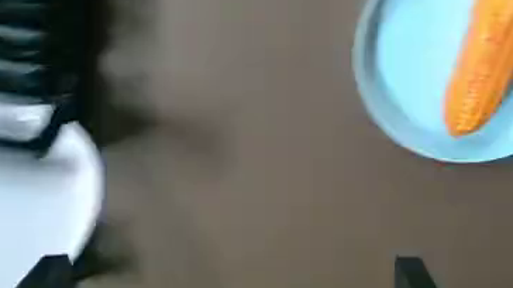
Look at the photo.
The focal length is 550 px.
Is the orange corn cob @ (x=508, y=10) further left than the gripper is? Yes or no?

No

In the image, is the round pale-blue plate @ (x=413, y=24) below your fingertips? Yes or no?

No.

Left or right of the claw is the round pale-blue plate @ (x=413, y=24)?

Hmm, right.

